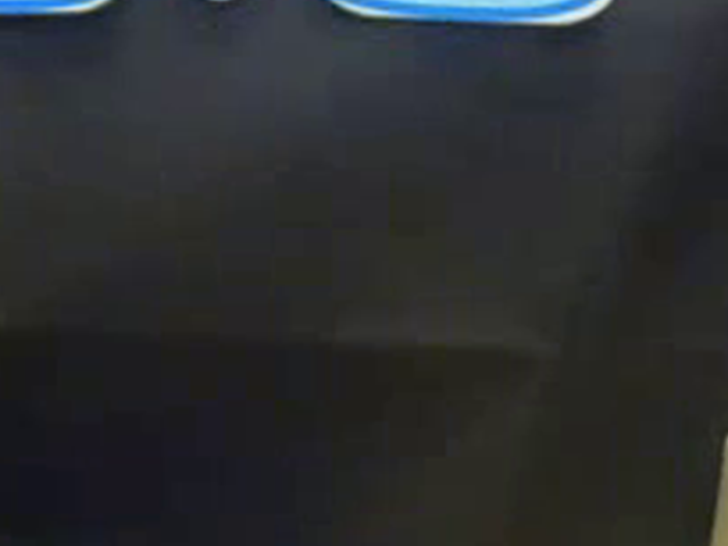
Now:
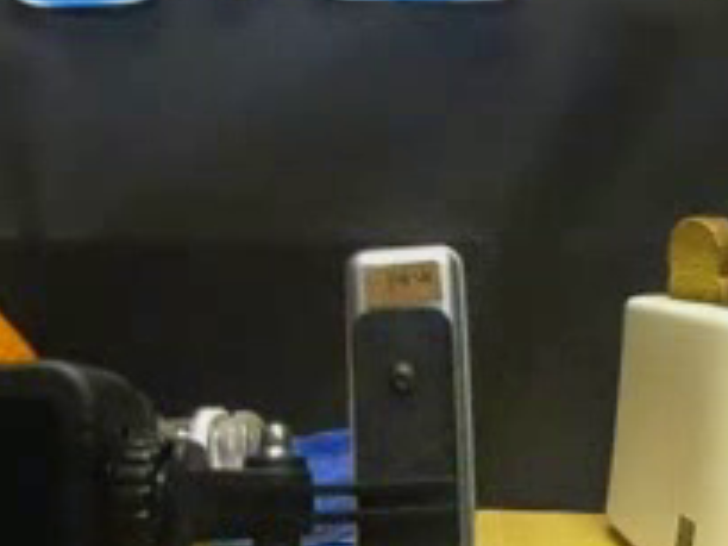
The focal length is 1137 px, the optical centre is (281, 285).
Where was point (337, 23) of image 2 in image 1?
[352, 47]
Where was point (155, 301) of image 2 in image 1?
[96, 410]
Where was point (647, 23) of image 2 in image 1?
out of view
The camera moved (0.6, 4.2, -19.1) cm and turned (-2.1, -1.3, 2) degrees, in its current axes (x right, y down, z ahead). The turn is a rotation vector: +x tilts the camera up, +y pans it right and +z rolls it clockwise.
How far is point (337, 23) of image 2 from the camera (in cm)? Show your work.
Same point in image 1: (352, 47)
Lens distortion: too large to triangulate
Estimated depth: about 73.6 cm
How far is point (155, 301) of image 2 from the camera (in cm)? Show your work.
Same point in image 1: (96, 410)
Lens distortion: too large to triangulate
Estimated depth: about 76.9 cm
